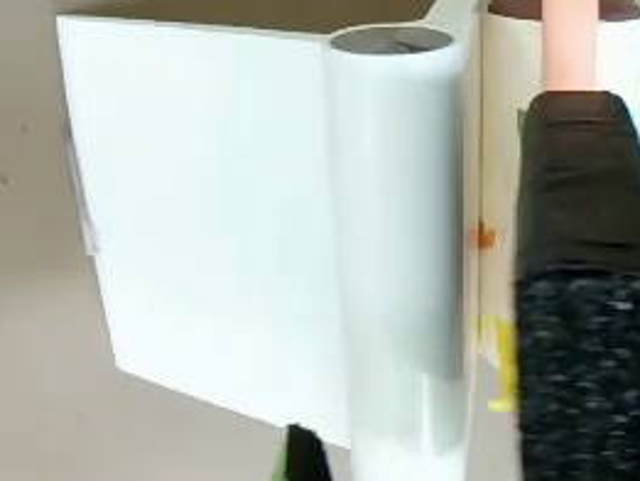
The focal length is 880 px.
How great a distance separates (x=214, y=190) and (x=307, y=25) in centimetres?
6.3

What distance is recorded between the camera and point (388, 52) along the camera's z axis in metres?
0.15

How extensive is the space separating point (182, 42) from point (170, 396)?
122 mm

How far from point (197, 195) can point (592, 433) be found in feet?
0.42

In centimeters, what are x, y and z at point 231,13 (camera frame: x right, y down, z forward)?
(-2.4, -6.0, 23.0)

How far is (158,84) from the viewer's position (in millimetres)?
200

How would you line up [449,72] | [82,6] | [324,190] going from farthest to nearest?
[82,6] → [324,190] → [449,72]

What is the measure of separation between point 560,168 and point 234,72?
8.6 centimetres

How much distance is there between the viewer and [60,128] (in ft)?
0.74

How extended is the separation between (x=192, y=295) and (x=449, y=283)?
0.08 meters

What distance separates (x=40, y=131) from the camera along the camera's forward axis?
0.22 meters

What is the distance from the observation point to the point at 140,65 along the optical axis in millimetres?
201

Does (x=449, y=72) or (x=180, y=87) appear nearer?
(x=449, y=72)

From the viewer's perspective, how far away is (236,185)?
7.78 inches

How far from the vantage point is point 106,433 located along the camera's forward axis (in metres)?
0.27

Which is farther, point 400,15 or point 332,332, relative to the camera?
point 400,15

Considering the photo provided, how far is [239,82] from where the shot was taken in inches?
7.29

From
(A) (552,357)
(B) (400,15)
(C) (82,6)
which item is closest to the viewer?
(A) (552,357)

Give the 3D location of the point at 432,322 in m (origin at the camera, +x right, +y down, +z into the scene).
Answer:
(0.022, 0.016, 0.172)

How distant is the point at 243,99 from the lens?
0.612 feet

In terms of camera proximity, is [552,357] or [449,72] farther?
[449,72]

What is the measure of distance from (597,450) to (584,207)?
0.03 meters

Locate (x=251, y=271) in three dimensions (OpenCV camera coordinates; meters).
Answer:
(-0.016, 0.007, 0.205)
